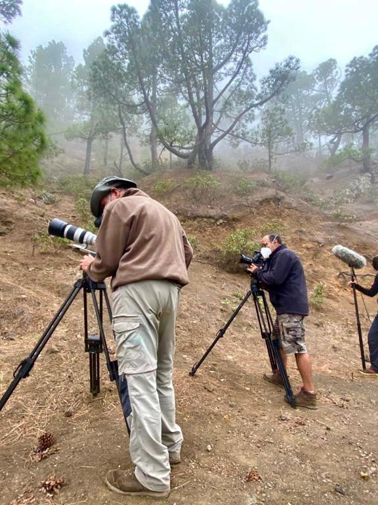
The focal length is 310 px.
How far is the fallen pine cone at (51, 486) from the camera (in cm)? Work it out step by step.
Endpoints: (42, 492), (63, 478)
Actual size ≈ 14.8 cm
Size in the image = sqrt((63 - 42)^2 + (492 - 478)^2) = 25 px
Distance from the camera = focal length * actual size / size in the image = 310 * 14.8 / 25 = 183.5 cm
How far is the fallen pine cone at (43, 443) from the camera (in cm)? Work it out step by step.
Endpoints: (44, 432), (44, 451)
Actual size ≈ 14.0 cm
Size in the image = 451 - 432 = 19 px
Distance from the camera = focal length * actual size / size in the image = 310 * 14.0 / 19 = 228.4 cm
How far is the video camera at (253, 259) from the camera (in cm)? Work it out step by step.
Endpoints: (239, 259), (264, 261)
Actual size ≈ 30.7 cm
Size in the image = sqrt((264 - 239)^2 + (261 - 259)^2) = 25 px
Distance from the camera = focal length * actual size / size in the image = 310 * 30.7 / 25 = 380.7 cm
